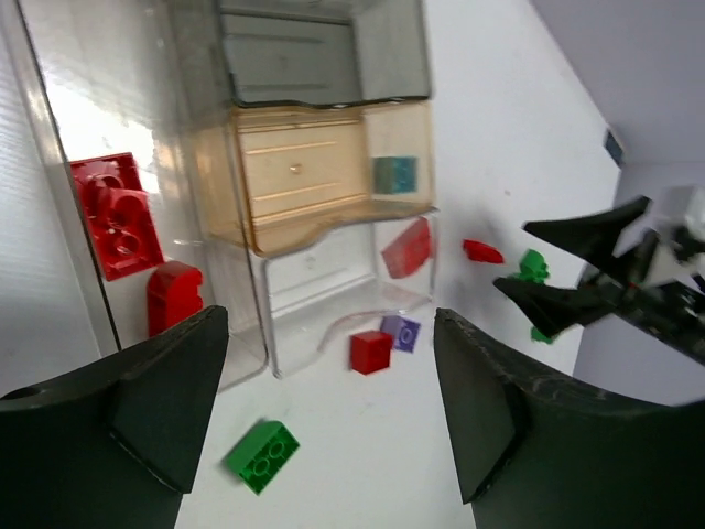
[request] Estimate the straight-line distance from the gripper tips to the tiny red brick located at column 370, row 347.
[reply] 0.240 metres
